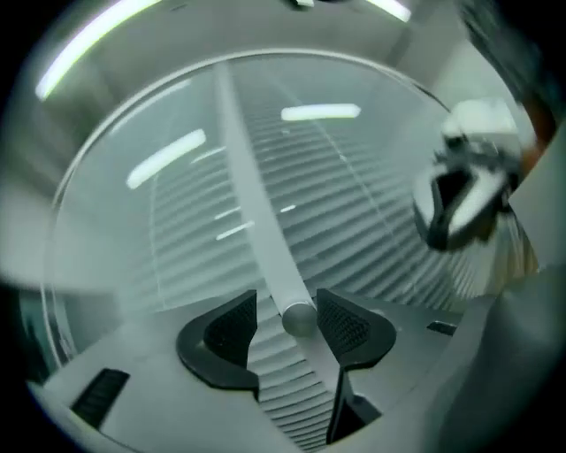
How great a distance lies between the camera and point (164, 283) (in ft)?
0.511

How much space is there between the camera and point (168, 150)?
230 millimetres
